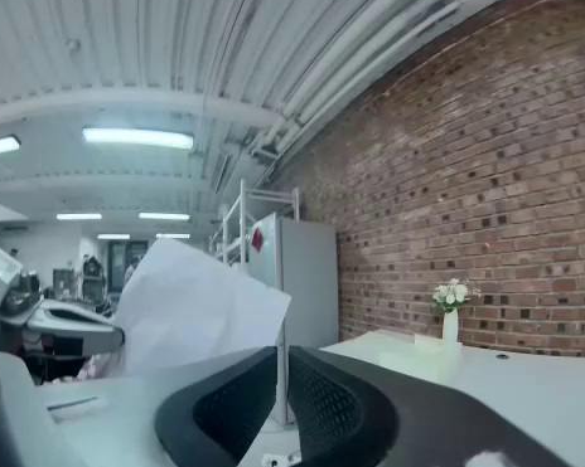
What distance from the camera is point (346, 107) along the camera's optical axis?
5.089 ft

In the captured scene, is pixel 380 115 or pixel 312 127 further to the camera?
pixel 312 127

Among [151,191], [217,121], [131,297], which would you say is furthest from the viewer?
[151,191]

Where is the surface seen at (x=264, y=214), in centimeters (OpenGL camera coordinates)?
(-33.6, 22.9, -225.2)

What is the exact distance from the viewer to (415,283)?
95.7 cm

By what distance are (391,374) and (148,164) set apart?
381.2 cm

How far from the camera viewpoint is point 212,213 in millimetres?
4256

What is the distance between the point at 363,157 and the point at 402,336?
1.25m

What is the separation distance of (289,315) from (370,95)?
5.796 feet

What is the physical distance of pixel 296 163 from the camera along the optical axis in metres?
2.26

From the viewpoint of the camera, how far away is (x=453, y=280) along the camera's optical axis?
720mm

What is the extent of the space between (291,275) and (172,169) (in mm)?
3093

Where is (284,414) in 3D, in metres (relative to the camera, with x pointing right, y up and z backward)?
(-0.043, -1.224, -0.948)

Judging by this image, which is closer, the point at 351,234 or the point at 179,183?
the point at 351,234

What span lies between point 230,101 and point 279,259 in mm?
1752

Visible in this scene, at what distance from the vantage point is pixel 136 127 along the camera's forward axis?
144.7 centimetres

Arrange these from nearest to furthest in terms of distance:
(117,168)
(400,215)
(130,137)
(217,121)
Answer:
(400,215) → (130,137) → (217,121) → (117,168)

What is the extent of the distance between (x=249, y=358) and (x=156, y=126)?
9.341ft

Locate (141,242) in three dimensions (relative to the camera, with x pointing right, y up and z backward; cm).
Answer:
(-334.0, -11.4, -353.5)

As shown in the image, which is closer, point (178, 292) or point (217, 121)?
point (178, 292)

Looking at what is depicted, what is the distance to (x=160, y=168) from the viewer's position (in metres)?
2.86

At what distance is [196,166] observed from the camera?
3.02 m

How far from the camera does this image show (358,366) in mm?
73
